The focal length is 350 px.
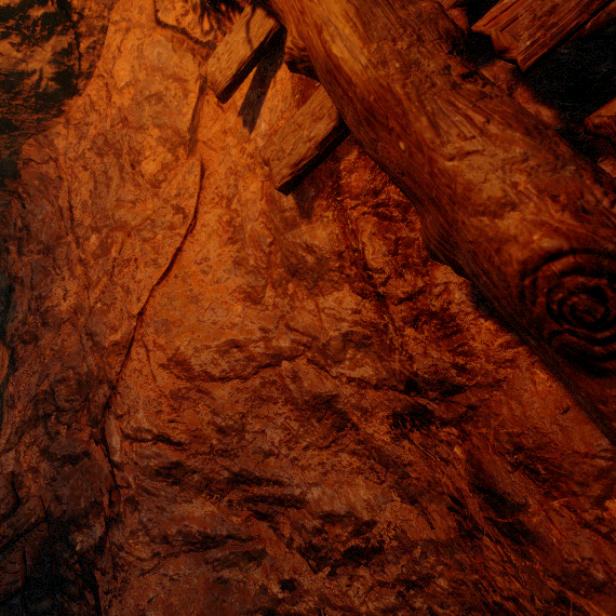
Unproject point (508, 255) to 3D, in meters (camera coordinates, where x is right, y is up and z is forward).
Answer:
(0.38, 0.10, 0.64)

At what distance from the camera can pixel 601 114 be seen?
35.4 inches

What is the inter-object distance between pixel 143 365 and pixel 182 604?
132 centimetres

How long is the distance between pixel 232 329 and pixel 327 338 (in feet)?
2.02

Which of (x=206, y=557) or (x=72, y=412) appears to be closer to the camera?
(x=206, y=557)

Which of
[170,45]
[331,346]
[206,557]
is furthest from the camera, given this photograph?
[170,45]

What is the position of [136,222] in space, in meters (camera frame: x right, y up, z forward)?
(-1.22, 0.61, 2.47)

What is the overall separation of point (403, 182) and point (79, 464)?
2889 millimetres

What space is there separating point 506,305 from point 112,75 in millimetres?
3232

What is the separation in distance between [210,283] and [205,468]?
1052 millimetres

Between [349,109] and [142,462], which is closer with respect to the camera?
[349,109]

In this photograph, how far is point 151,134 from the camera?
2475 mm

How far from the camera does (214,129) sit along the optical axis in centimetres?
219

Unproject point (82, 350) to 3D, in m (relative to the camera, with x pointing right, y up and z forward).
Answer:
(-1.74, -0.33, 2.69)

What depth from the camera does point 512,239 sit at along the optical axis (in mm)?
635

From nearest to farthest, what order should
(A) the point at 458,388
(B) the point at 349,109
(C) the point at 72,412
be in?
(B) the point at 349,109
(A) the point at 458,388
(C) the point at 72,412

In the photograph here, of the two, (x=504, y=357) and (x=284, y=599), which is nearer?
(x=504, y=357)

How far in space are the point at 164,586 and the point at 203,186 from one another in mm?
2397

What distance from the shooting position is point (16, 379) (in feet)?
10.3

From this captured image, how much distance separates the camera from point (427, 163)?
798 mm

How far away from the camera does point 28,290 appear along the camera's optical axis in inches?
129

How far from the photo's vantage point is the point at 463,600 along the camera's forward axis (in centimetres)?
126

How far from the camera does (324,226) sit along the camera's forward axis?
1452mm
